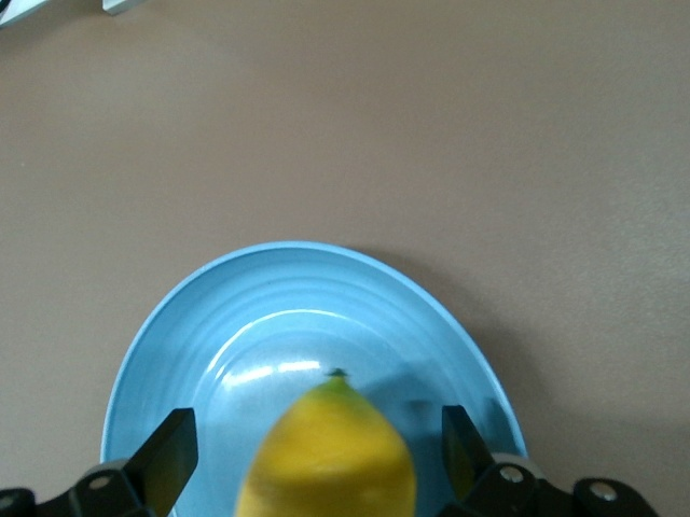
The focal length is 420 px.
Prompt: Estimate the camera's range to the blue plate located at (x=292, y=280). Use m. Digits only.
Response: 0.186

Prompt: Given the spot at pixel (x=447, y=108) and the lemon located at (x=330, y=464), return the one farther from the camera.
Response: spot at pixel (x=447, y=108)

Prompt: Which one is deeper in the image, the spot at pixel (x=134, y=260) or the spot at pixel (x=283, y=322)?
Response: spot at pixel (x=134, y=260)

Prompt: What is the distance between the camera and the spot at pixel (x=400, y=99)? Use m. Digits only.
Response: 0.197

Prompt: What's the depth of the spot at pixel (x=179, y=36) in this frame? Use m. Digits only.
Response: 0.259

